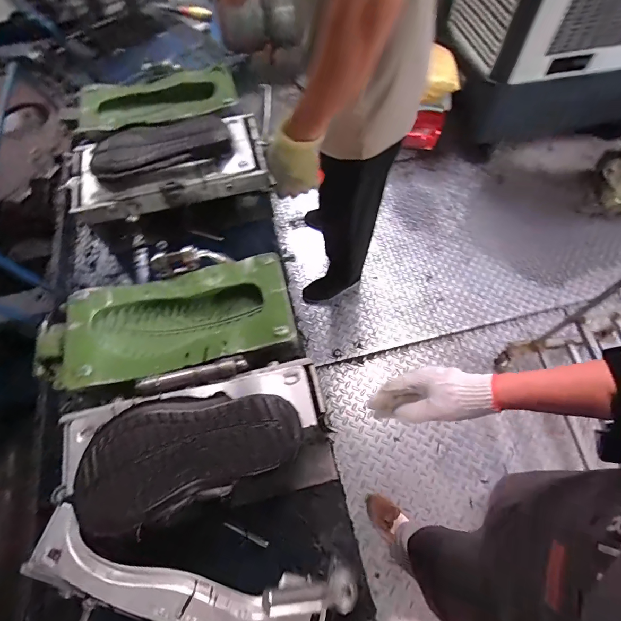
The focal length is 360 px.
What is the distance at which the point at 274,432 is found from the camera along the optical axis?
452 mm

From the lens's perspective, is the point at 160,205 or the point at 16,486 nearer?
the point at 160,205

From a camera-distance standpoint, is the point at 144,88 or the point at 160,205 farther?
the point at 144,88

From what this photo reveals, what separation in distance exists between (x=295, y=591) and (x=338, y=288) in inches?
44.42

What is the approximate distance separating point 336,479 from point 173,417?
297mm

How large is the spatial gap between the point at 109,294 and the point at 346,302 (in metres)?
0.978

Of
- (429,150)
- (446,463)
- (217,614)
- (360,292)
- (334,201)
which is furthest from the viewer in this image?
(429,150)

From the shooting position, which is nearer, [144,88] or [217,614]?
[217,614]

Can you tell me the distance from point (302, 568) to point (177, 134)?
0.801 meters

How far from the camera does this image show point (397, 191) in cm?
170.1

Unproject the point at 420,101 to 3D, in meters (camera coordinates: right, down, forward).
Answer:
(0.506, -0.967, 1.646)

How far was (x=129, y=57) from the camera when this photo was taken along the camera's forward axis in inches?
49.46

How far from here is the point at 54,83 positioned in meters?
1.080

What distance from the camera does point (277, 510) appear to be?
57.6 cm

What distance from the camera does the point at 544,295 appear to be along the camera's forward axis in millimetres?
1426

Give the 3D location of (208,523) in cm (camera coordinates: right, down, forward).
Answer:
(-15.6, 32.6, 54.7)

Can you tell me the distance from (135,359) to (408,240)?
1.310 m

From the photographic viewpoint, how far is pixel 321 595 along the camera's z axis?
394mm

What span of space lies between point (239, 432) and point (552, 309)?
1407 mm

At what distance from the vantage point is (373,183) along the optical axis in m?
0.955

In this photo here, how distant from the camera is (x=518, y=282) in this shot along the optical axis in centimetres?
146.9

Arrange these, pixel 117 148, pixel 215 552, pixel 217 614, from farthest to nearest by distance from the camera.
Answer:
pixel 117 148, pixel 215 552, pixel 217 614

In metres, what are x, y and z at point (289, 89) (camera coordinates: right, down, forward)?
(-0.133, -1.364, 2.199)
